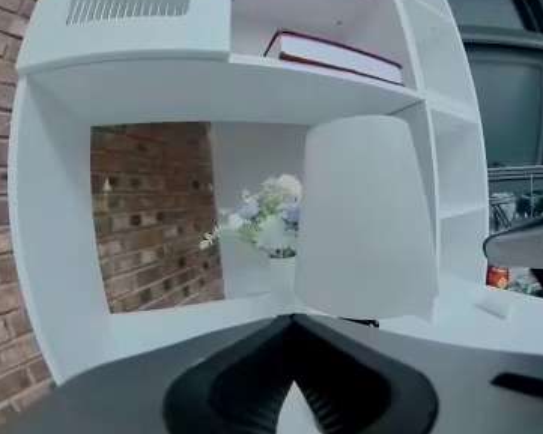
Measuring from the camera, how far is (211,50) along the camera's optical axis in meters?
0.24

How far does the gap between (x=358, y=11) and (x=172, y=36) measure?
531mm

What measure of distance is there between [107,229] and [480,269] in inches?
41.79

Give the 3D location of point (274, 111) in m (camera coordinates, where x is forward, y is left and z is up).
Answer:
(0.457, -0.005, 0.226)

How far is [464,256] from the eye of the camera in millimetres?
563

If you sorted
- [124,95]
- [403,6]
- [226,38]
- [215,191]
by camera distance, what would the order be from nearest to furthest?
[226,38] → [124,95] → [403,6] → [215,191]

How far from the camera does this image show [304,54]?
0.29 metres

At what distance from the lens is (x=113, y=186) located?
562 millimetres

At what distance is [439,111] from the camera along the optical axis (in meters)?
0.40

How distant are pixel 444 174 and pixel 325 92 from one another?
0.51m

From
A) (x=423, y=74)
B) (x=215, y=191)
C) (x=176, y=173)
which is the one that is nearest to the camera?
(x=423, y=74)

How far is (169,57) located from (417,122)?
0.48 metres

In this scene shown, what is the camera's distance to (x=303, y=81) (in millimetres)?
326

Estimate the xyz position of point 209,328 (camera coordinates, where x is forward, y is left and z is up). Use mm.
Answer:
(491, 142, -255)

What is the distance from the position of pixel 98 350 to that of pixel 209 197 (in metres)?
0.74

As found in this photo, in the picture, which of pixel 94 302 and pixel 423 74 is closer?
pixel 94 302

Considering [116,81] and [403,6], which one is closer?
[116,81]

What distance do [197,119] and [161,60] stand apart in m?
0.22

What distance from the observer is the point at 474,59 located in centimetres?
76.8

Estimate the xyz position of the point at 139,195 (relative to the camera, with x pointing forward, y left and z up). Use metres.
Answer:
(0.648, 0.408, 0.060)

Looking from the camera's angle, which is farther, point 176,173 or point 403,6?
point 176,173

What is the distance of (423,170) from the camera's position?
1.376ft

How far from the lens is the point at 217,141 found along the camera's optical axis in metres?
1.00
